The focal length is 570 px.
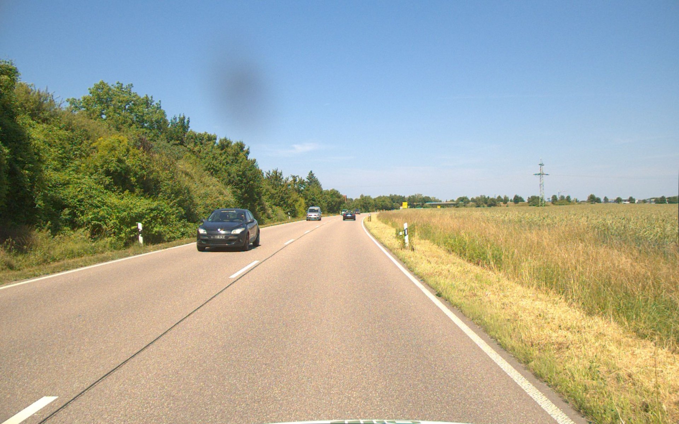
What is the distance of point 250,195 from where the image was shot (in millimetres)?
56352

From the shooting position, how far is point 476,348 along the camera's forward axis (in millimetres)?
6266

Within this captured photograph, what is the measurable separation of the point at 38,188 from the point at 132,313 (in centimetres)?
1455

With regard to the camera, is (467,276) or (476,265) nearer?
(467,276)

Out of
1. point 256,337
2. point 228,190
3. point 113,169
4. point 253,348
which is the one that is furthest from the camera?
point 228,190

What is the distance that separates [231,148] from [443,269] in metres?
46.3

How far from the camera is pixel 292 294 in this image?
10223 mm

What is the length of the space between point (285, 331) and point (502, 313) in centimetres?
302

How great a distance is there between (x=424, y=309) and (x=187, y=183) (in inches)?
1381

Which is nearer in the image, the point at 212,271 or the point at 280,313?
the point at 280,313

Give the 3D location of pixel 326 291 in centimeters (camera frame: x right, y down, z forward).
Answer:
(-34, 146, 1051)

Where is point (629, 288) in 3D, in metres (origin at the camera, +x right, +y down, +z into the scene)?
(3.89, 1.04, 7.82)

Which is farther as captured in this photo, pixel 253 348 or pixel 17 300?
pixel 17 300

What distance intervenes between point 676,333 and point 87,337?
7050mm

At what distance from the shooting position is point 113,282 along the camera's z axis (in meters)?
11.6

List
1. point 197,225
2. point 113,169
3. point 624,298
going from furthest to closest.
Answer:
1. point 197,225
2. point 113,169
3. point 624,298

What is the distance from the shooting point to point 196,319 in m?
7.78

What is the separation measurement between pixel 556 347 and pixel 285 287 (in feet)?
20.0

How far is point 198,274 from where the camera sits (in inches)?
515

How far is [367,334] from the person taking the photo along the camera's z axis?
712cm

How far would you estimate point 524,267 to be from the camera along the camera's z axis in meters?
12.4

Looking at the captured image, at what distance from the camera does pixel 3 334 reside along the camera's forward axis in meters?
6.97

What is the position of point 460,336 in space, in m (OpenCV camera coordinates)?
(1.39, 1.47, 6.87)
